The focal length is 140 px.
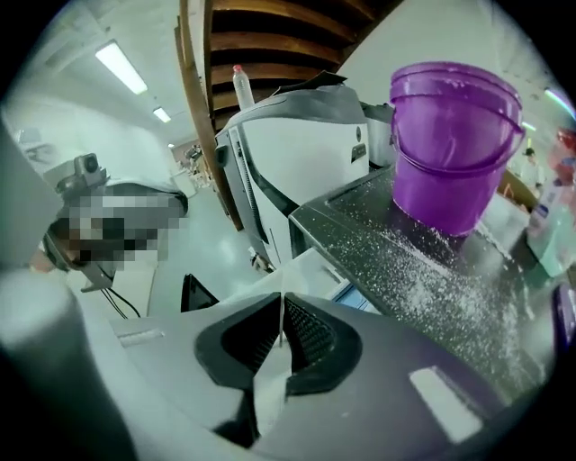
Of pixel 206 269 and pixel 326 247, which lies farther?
pixel 206 269

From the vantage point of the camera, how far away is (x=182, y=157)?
3.29 m

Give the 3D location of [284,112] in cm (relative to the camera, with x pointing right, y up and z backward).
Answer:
(-0.3, 29.0, -28.5)

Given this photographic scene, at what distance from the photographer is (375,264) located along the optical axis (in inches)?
3.90

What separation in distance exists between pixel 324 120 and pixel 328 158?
103mm

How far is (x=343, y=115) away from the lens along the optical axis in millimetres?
304

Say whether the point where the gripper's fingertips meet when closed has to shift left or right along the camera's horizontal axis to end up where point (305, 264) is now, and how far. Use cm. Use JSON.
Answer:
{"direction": "right", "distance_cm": 3.4}

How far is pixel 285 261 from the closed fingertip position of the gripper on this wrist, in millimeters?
624

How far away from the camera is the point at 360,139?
39.4cm

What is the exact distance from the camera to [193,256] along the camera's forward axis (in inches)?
62.37

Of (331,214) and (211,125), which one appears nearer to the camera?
(331,214)

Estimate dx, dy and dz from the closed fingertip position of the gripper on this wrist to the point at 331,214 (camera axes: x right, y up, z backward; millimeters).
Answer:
(63, 69, -55)

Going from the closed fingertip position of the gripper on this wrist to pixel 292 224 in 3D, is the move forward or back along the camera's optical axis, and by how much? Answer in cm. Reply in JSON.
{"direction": "forward", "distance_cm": 8.1}

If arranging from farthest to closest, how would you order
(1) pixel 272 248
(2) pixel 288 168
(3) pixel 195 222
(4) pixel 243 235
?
1. (3) pixel 195 222
2. (4) pixel 243 235
3. (1) pixel 272 248
4. (2) pixel 288 168

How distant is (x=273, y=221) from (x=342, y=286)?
0.44 metres

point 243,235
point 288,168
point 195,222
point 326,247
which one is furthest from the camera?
point 195,222

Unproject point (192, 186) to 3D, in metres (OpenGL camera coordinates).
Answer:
(-2.667, 1.151, -3.333)

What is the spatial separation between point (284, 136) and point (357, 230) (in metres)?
0.32

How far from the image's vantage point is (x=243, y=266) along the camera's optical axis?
137.8 cm

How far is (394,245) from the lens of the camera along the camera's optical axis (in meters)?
0.11

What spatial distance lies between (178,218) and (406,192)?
0.25 meters

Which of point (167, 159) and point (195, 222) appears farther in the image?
point (167, 159)

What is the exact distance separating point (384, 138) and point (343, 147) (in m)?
0.65

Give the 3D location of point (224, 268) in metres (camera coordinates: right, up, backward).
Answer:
(-0.672, -0.452, -1.377)

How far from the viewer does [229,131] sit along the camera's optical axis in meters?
0.43

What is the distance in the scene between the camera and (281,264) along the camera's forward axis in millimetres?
783

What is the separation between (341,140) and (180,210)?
41.2 cm
